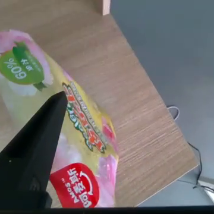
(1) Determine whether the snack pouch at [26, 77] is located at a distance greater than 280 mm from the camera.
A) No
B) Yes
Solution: A)
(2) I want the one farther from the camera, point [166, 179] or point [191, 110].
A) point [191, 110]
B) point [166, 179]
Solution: A)
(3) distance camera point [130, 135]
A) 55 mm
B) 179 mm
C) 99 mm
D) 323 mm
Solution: D)
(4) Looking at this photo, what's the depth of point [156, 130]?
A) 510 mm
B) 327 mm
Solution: B)
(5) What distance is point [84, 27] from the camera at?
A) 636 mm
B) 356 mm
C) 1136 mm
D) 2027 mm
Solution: B)
